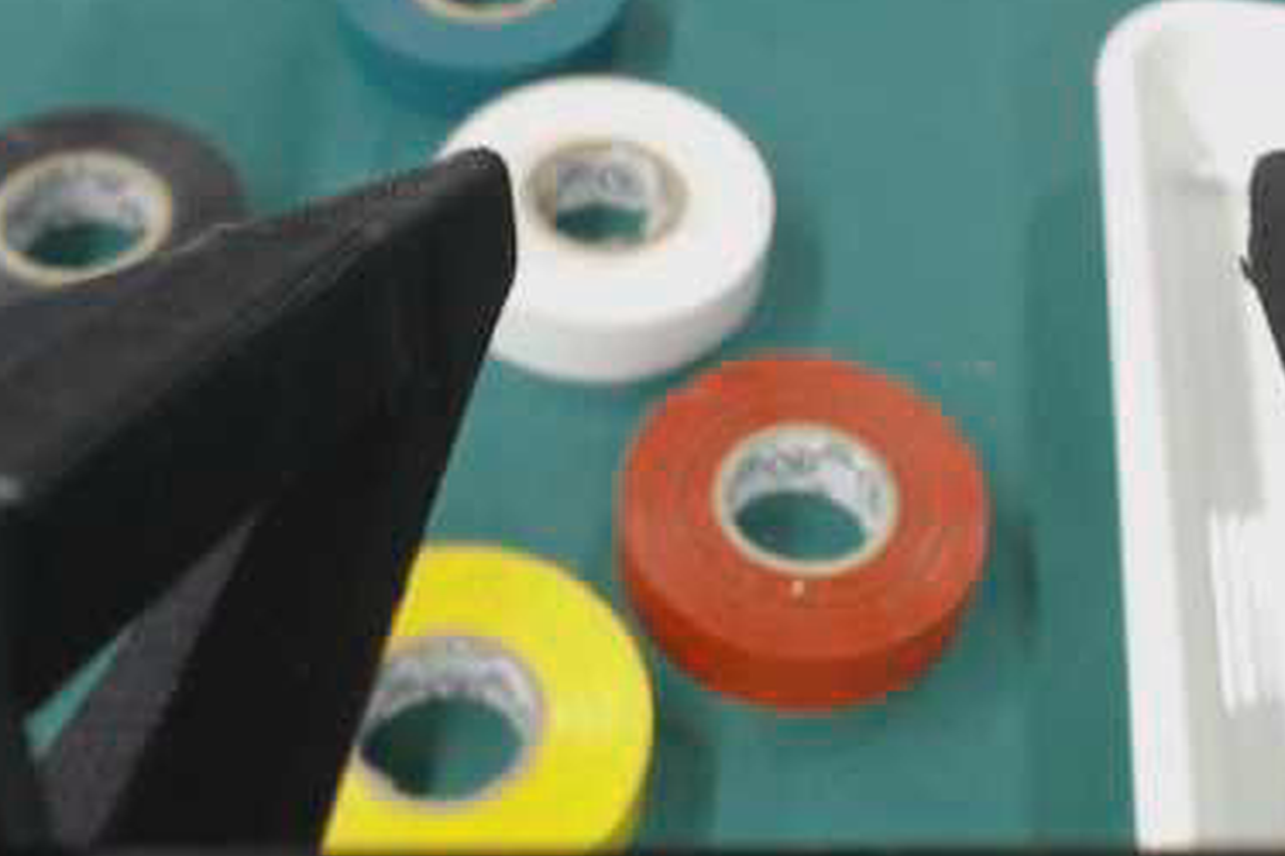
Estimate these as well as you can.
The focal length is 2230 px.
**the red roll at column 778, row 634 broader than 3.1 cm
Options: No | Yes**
Yes

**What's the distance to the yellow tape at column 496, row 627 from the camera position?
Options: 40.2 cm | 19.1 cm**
40.2 cm

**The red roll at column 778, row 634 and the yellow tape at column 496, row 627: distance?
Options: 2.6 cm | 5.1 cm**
5.1 cm

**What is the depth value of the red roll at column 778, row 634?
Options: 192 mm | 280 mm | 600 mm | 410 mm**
410 mm

